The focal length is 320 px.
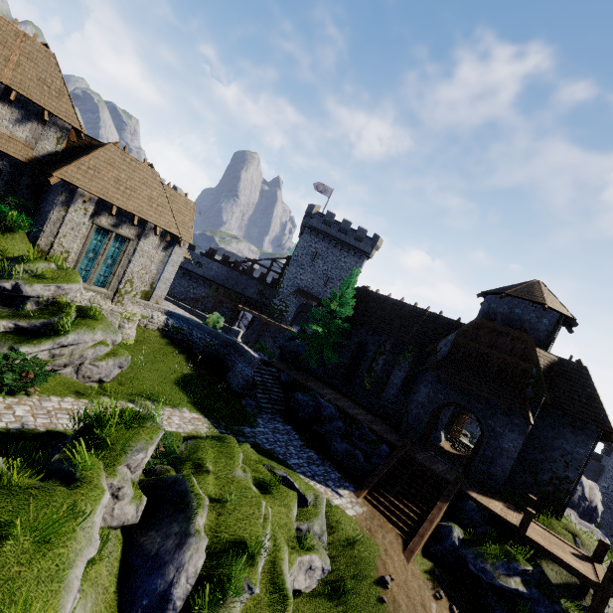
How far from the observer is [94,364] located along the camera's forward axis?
45.2 ft

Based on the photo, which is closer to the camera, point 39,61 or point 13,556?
point 13,556

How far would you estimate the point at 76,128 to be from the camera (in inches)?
714

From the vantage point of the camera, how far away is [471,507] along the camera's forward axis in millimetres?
15572

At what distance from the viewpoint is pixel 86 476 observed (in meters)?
6.95

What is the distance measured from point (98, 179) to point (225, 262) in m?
29.1

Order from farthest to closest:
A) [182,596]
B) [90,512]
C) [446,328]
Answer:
[446,328] → [182,596] → [90,512]

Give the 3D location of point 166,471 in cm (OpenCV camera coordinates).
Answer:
(-430, 507, 971)

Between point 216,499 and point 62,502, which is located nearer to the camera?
point 62,502

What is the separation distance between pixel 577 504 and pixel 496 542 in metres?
14.5

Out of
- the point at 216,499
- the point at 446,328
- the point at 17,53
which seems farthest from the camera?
the point at 446,328

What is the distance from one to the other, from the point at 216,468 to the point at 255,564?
3.39 m

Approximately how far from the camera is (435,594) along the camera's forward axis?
11908mm

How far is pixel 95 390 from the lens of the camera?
13414 millimetres

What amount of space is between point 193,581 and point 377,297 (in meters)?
24.9

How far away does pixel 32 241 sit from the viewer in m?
17.1

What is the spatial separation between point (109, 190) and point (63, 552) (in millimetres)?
17985

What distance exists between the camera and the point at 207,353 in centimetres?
2364

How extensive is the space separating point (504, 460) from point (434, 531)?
6.17 m

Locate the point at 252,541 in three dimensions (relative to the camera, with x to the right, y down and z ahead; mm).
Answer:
(-1520, 6673, 8921)

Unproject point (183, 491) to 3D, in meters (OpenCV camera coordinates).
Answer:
(-3.32, 4.98, 8.52)

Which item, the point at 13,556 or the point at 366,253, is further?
the point at 366,253

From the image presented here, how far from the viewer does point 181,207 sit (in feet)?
82.3
